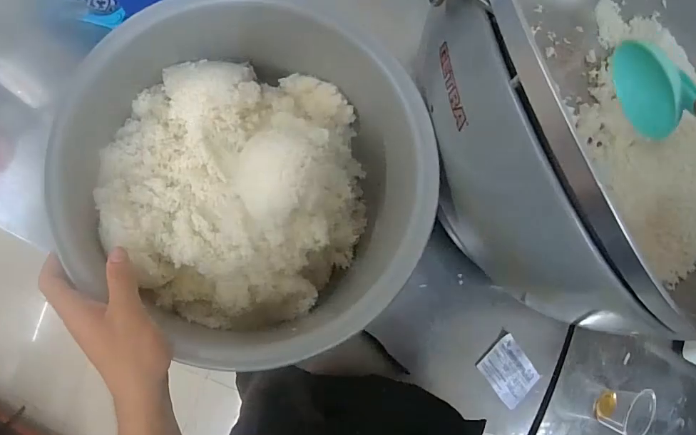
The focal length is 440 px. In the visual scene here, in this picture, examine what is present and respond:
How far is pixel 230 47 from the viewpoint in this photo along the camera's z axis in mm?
468

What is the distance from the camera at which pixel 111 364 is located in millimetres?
281

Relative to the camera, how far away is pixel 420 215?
0.387m

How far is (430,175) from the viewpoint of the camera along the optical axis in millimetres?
391

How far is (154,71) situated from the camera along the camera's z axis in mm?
439

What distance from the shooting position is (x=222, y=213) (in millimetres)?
421

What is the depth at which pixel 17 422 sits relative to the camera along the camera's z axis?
1033mm

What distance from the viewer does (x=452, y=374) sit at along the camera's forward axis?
0.605m
